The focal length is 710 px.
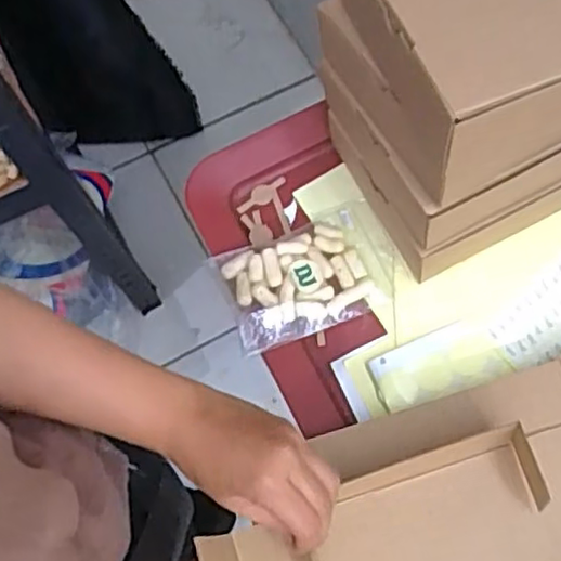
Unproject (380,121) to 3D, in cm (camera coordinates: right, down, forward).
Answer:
(7.0, -11.1, 48.8)

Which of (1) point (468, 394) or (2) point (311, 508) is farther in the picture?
(1) point (468, 394)

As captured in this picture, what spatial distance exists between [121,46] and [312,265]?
32.98 inches

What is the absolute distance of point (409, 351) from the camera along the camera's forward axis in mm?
553

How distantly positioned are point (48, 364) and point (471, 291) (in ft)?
1.085

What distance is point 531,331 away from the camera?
0.544 meters

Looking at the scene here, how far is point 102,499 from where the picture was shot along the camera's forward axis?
1.275 ft

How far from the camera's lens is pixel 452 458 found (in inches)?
19.45

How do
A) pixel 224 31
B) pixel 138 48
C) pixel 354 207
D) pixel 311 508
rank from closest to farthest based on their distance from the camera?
pixel 311 508, pixel 354 207, pixel 138 48, pixel 224 31

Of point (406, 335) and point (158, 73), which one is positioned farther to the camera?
point (158, 73)

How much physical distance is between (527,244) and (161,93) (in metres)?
0.941

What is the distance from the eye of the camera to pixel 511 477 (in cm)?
48.6

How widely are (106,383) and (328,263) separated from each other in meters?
0.241

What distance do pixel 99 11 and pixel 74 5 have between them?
0.125 feet

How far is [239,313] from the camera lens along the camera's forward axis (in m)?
0.572

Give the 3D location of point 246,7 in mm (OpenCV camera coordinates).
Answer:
(-75, -626, 1634)

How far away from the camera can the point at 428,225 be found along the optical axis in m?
0.488

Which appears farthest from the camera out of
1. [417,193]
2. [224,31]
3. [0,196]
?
[224,31]

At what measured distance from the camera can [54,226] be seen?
1.278 m

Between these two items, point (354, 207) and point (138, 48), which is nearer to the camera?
point (354, 207)

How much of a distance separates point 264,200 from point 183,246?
830mm

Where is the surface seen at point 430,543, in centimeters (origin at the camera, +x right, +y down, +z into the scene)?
(10.5, 18.3, 48.4)

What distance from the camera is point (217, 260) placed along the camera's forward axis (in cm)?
59.5
